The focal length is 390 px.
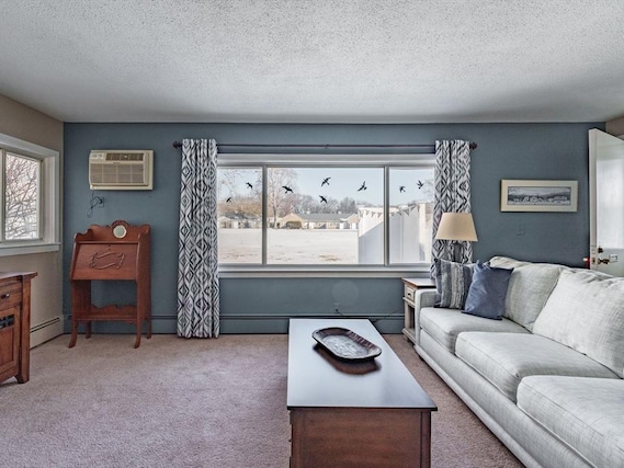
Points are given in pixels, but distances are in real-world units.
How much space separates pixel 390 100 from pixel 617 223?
7.96ft

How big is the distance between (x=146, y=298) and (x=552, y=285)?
3.70 metres

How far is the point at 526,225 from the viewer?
448 centimetres

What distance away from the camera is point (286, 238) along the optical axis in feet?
14.7

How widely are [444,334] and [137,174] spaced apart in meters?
3.40

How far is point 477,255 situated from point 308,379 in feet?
10.4

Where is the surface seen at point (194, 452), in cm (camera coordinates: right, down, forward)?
(-63, 117, 208)

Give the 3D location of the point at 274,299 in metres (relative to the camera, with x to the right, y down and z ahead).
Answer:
(-0.42, 0.74, 4.39)

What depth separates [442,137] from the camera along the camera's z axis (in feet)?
14.5

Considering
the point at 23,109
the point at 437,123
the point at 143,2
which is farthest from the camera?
the point at 437,123

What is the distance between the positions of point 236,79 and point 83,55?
1065mm

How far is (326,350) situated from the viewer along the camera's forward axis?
238cm

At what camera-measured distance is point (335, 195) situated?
4.51 metres

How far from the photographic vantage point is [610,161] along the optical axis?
377cm

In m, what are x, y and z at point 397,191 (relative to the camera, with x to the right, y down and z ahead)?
(0.97, -0.49, 4.53)

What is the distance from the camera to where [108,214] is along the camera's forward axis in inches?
168

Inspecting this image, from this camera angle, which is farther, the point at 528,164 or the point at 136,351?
the point at 528,164

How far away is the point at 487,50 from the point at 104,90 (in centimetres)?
300

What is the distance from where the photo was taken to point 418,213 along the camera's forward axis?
4.55 meters

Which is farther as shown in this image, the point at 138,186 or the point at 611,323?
the point at 138,186

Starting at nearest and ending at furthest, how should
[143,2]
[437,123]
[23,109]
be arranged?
[143,2] < [23,109] < [437,123]

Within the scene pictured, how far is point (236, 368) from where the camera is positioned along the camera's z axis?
129 inches

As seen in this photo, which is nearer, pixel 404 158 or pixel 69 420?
pixel 69 420
